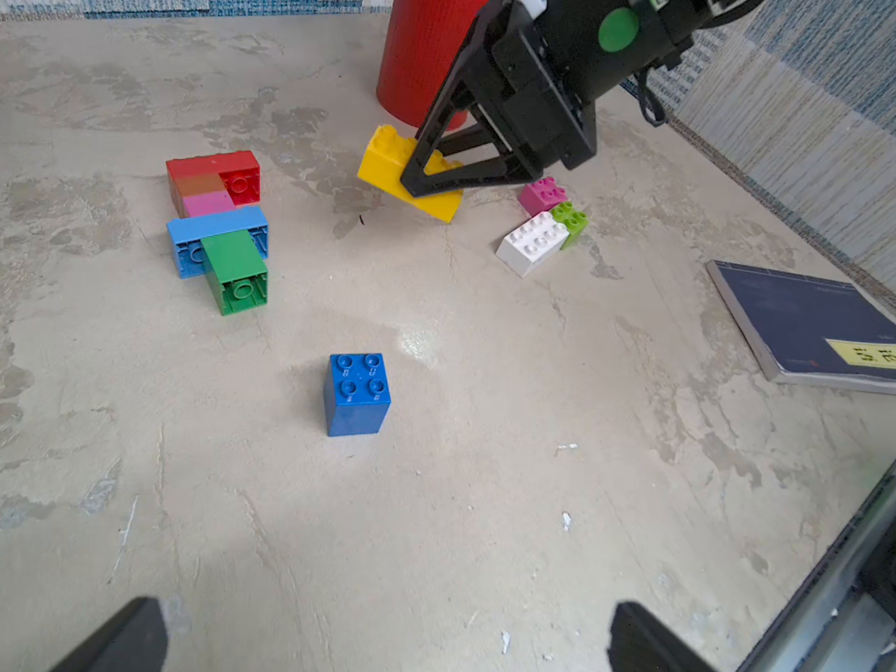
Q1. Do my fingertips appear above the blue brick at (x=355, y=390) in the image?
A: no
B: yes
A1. A: no

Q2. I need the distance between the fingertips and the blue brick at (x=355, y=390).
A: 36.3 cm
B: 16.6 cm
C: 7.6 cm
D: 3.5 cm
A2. B: 16.6 cm

